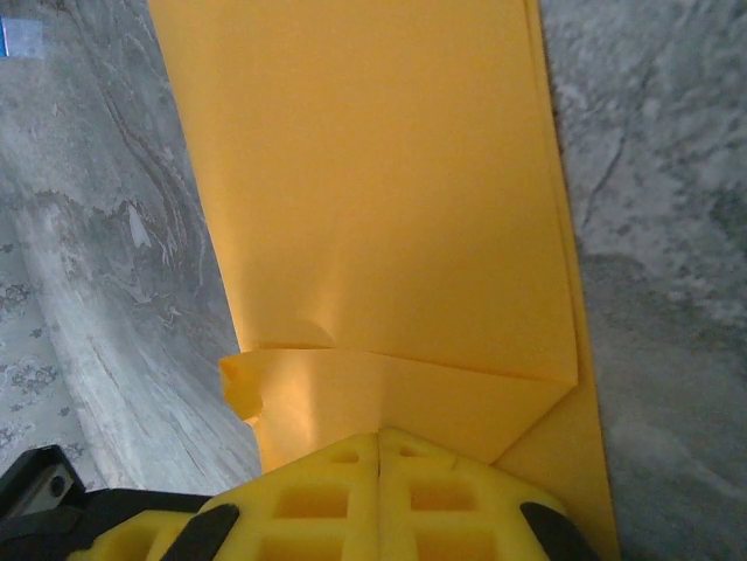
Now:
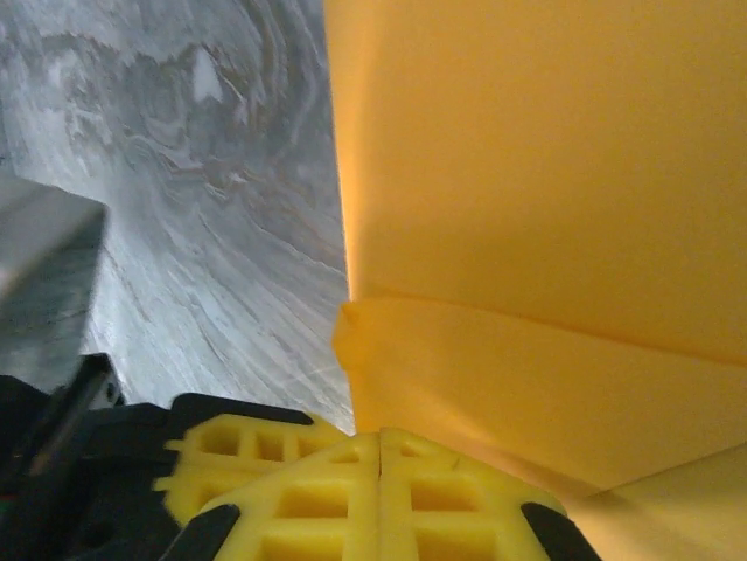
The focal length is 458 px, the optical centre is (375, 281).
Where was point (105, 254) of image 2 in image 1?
[108, 375]
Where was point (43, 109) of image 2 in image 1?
[46, 250]
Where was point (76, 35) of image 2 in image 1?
[55, 192]
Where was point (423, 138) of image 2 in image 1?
[275, 281]
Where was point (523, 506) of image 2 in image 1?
on the gripper
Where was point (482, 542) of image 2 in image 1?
on the gripper
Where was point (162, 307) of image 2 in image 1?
[154, 424]
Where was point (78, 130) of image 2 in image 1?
[71, 268]
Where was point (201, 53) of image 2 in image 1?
[130, 208]
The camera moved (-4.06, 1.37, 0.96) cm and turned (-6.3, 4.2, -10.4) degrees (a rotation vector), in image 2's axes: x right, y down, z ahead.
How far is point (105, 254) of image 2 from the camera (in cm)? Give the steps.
Match in image 1: (108, 375)
Lens distortion: small
Without the rotation = (108, 375) rotated by (6.3, -4.2, 10.4) degrees = (56, 273)
Shift in x = 56 - 105 = -49 px
Pixels from centre = 56 - 375 = -319 px
Depth = (focal length · move right - pixels from centre · move ahead) / shift = (458 · (-4.06) - (-319) · 0.96) / (-49) = (-1859.48 - (-306.24)) / (-49) = -1553.24 / (-49) = 31.7 cm
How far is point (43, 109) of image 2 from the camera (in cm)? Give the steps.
Match in image 1: (46, 250)
Lens distortion: small
Without the rotation = (46, 250) rotated by (6.3, -4.2, 10.4) degrees = (1, 128)
Shift in x = 1 - 43 = -42 px
Pixels from centre = 1 - 375 = -374 px
Depth = (focal length · move right - pixels from centre · move ahead) / shift = (458 · (-4.06) - (-374) · 0.96) / (-42) = (-1859.48 - (-359.04)) / (-42) = -1500.44 / (-42) = 35.7 cm
